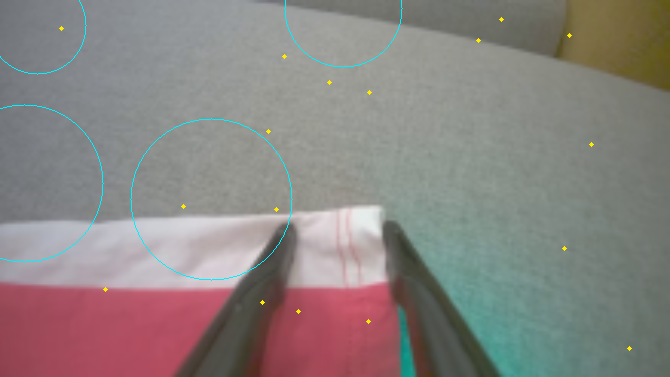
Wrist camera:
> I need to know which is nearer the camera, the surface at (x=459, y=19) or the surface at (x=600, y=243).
The surface at (x=600, y=243).
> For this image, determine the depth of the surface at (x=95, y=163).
125 mm.
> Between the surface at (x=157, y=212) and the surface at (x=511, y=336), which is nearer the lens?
The surface at (x=511, y=336).
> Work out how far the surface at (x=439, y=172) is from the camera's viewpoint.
121 mm.
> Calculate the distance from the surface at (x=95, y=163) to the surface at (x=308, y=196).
109 mm.
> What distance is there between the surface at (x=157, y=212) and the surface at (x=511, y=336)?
151 mm.
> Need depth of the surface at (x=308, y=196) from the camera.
115 mm.
